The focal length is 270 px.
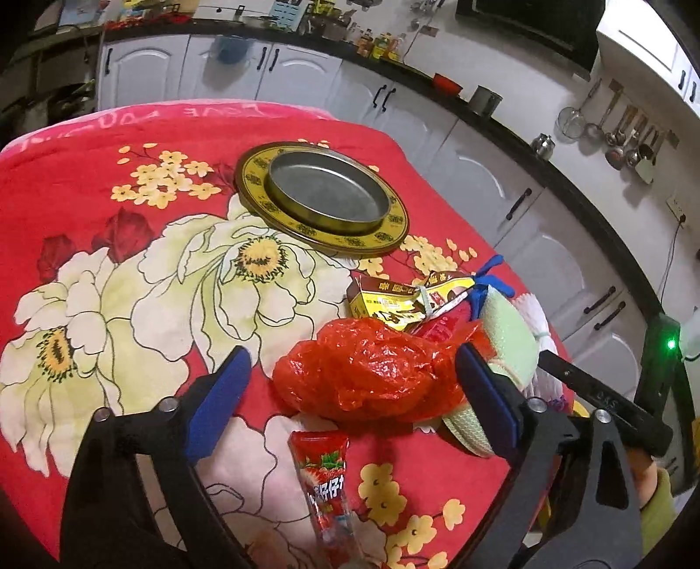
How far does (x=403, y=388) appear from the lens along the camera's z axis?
0.325 ft

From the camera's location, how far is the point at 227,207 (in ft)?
0.66

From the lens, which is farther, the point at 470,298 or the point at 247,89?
the point at 247,89

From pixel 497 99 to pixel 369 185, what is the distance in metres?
1.13

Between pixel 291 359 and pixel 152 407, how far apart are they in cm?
8.0

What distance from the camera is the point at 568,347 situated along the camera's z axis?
618 mm

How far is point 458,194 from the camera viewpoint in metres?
0.86

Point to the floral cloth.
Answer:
[131, 145]

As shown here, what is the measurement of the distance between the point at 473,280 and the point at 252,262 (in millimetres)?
186

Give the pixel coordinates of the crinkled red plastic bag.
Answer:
(368, 372)

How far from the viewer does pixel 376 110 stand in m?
1.06

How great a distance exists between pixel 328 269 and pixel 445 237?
0.19 meters

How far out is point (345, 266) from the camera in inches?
8.68

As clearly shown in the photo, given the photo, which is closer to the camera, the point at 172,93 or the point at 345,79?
the point at 172,93

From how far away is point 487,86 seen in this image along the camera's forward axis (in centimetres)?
105.2

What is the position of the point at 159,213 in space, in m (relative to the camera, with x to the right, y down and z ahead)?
(-0.149, -0.051, 0.167)

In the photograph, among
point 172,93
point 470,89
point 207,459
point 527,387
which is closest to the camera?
point 207,459

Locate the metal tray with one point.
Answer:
(328, 193)

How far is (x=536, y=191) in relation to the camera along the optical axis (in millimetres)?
637

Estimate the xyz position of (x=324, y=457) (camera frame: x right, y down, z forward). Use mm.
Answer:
(-12, 85, 108)
